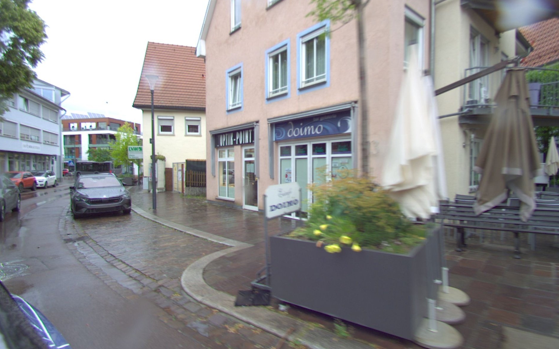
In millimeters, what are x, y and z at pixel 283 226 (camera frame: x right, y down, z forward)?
(101, 1478, 8689)

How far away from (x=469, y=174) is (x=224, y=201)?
8.43 m

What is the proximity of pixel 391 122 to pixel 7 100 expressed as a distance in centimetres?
2044

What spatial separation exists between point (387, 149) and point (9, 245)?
29.0 feet

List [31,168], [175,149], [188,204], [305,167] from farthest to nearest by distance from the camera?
1. [31,168]
2. [175,149]
3. [188,204]
4. [305,167]

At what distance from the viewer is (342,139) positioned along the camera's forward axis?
288 inches

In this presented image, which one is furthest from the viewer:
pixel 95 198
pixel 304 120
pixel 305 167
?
pixel 95 198

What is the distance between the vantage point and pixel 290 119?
8.80 metres

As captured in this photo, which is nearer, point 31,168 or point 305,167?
point 305,167

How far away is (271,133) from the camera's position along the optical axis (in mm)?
9192

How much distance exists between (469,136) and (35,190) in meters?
29.3

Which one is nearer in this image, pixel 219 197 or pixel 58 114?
pixel 219 197

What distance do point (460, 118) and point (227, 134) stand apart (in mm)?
7420

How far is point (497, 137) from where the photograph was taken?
894cm

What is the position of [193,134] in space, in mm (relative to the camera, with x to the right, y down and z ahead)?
(-7519, -3371, 25698)

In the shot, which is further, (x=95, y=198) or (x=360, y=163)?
(x=95, y=198)

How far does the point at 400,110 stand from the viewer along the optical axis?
6.49m

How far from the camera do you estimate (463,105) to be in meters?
7.23

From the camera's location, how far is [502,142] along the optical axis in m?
9.32

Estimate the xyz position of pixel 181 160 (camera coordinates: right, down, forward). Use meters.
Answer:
(-7.02, -1.00, 21.15)

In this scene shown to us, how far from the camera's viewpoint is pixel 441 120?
7.55 m

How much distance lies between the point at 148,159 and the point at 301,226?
51.7ft

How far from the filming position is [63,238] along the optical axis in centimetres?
765
